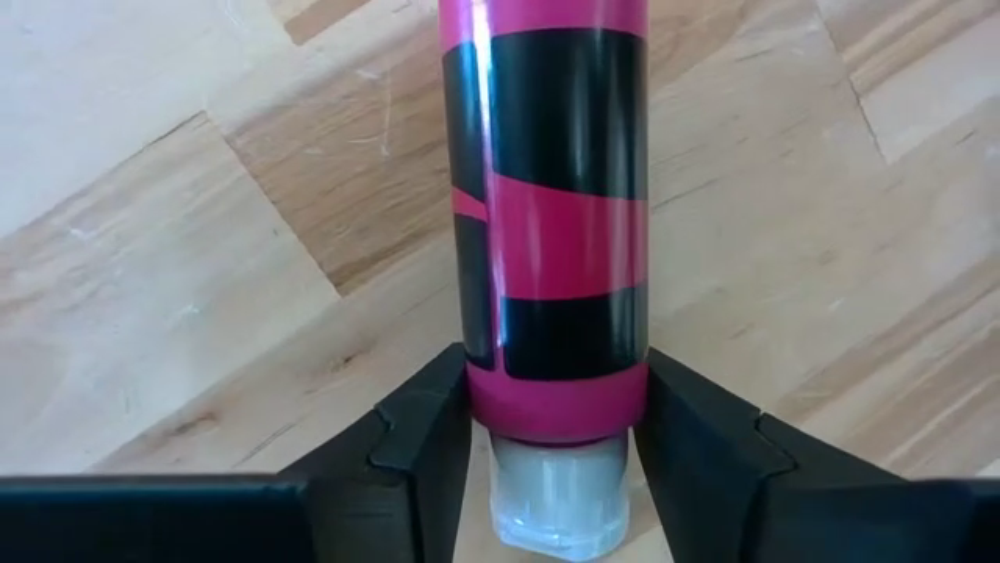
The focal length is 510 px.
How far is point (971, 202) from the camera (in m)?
0.109
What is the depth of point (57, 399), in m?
0.092
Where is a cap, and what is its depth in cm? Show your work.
Pixel: (560, 498)
Edge pixels: (491, 498), (627, 497)
Size in the image = sqrt((627 - 491)^2 + (498 - 497)^2) = 136 px
Physical size: about 2.4 cm
Depth = focal length * physical size / size in the image = 510 * 2.4 / 136 = 9.0 cm
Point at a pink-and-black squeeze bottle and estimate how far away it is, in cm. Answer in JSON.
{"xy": [547, 221], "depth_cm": 7.4}
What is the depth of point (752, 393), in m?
0.112
